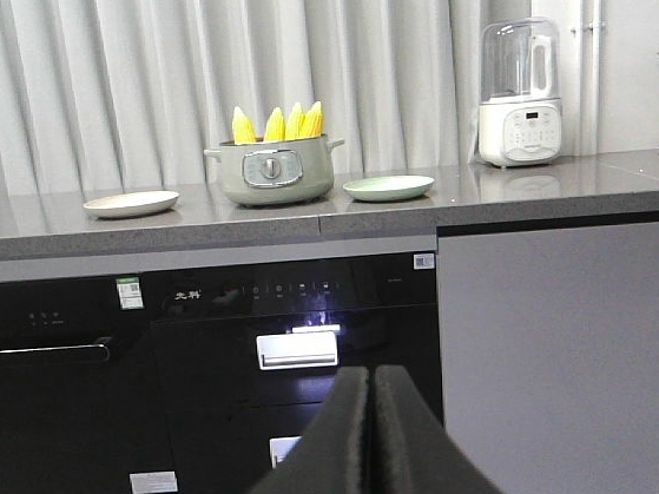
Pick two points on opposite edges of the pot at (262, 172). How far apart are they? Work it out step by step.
Physical size ≈ 23.4 cm
Edge pixels: (221, 175), (332, 167)
Size in pixels = √((332 − 221)² + (175 − 167)²) = 111 px
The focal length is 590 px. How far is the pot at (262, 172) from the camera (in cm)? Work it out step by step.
Depth = focal length × physical size ÷ size in pixels = 590 × 23.4 ÷ 111 = 124.4 cm
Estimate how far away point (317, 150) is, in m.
1.229
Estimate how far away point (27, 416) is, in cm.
124.6
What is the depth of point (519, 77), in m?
1.536
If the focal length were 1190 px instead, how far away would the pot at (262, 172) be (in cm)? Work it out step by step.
Depth = focal length × physical size ÷ size in pixels = 1190 × 23.4 ÷ 111 = 250.9 cm
